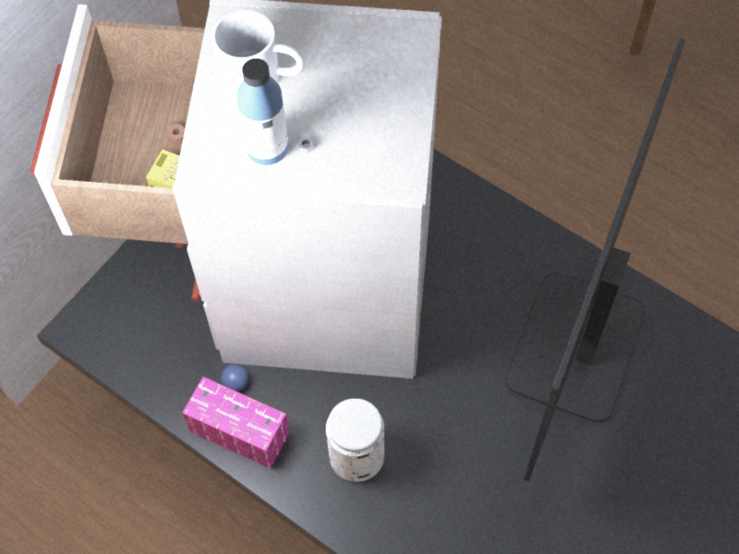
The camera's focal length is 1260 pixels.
Report the depth value at the jar at column 356, row 439. Measure in m. A rough figure will do. Answer: Roughly 1.8 m from the viewpoint.
Give the depth of the ball at column 235, row 378 relative to the camera. Measure in m. A rough figure will do. Answer: The depth is 1.9 m.
What's the camera depth reading for the gear at column 175, row 130, in m? A rough figure will do. Answer: Depth: 1.7 m.
Looking at this photo, what's the depth of the mug at column 248, row 42, in m? A rough figure will do. Answer: Somewhere near 1.6 m.
What depth would a depth sensor at the camera report for the surface at column 339, row 370, in m? A rough figure will do. Answer: About 1.9 m.
If I'm looking through this camera, how far away is the surface at column 460, row 258, in m? A rough figure will do. Answer: 2.0 m or so.
How distant is the mug at column 248, row 42 from the ball at column 235, row 378, in m? A rough figure will do. Answer: 0.6 m or so.
